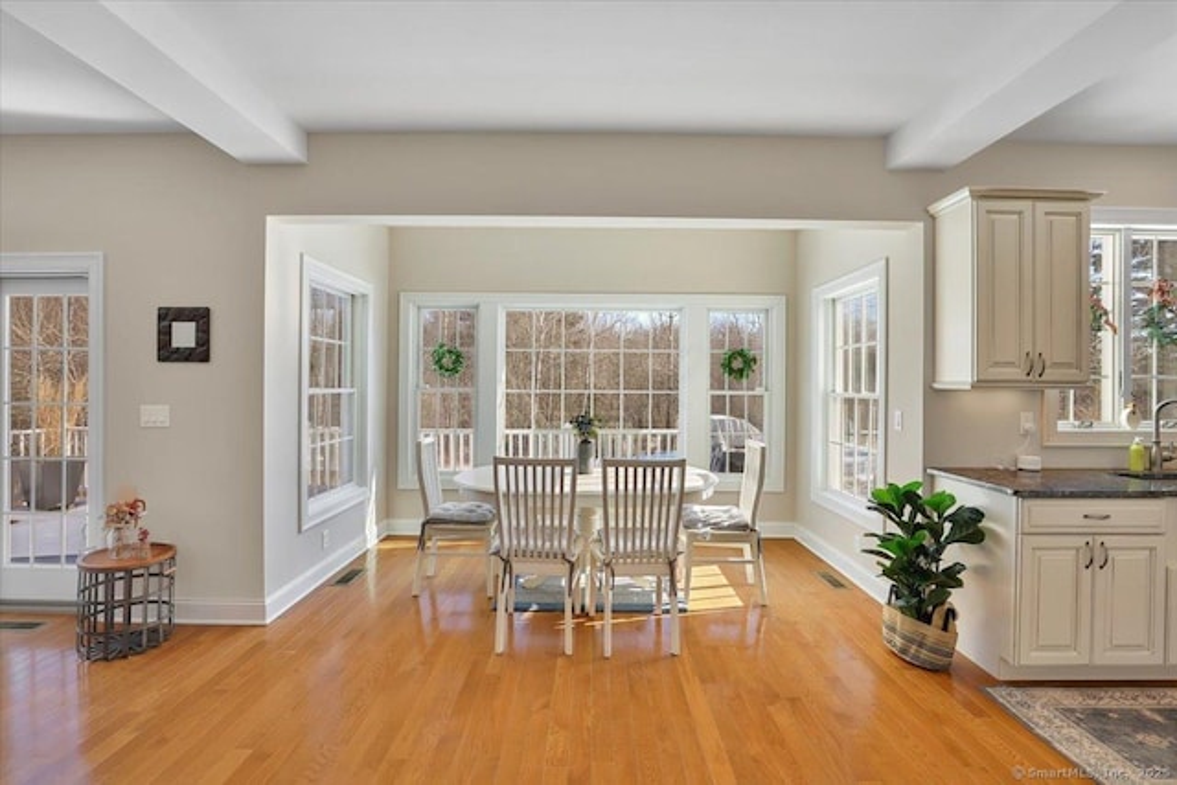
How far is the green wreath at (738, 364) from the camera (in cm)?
609.4
